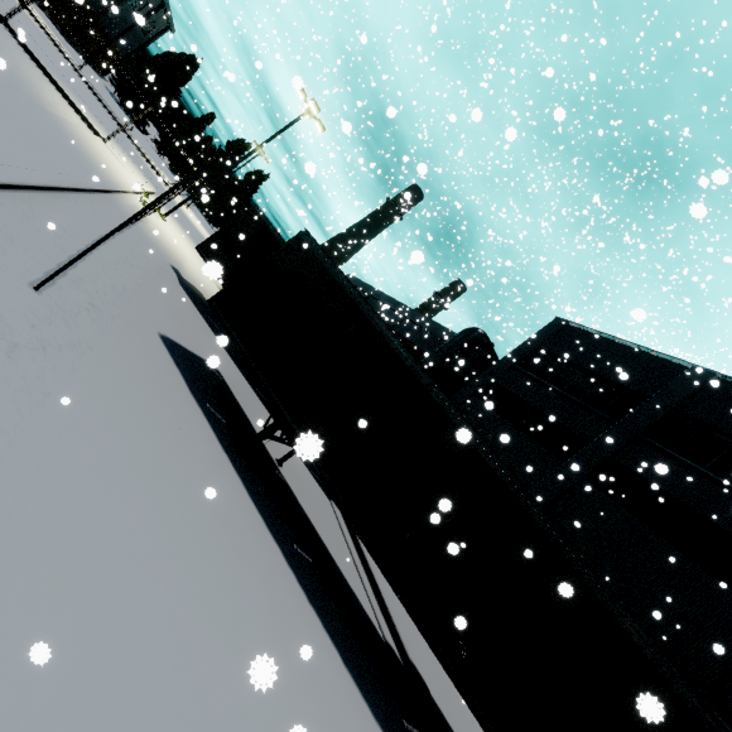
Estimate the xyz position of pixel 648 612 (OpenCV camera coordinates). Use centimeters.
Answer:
(873, 768, 1246)

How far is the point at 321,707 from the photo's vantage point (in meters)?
5.14

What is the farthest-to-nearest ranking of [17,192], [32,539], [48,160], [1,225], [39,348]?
[48,160] → [17,192] → [1,225] → [39,348] → [32,539]

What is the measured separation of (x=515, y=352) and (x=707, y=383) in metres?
9.06

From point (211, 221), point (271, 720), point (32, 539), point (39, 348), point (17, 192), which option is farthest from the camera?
point (211, 221)

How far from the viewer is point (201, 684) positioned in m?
3.69

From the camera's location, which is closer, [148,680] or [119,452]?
[148,680]

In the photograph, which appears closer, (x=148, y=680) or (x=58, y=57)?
(x=148, y=680)

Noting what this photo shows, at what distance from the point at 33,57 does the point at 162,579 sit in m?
25.8

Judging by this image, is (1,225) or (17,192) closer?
(1,225)

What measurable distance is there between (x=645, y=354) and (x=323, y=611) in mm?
19597

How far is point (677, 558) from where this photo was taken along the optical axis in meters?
13.1

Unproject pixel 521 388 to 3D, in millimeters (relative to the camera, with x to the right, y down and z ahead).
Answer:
(8452, 1257, 22156)

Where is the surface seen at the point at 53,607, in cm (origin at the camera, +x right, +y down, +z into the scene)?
(-240, 186, 297)

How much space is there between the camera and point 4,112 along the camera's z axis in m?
9.13

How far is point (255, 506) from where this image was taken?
759 cm

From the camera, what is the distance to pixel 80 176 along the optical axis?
449 inches

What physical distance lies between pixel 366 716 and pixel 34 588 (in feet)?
17.8

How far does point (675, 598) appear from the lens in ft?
40.6

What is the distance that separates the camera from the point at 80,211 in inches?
385

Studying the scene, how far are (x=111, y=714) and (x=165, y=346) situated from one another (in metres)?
7.49

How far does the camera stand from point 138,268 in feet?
36.0

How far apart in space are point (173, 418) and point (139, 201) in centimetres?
1599
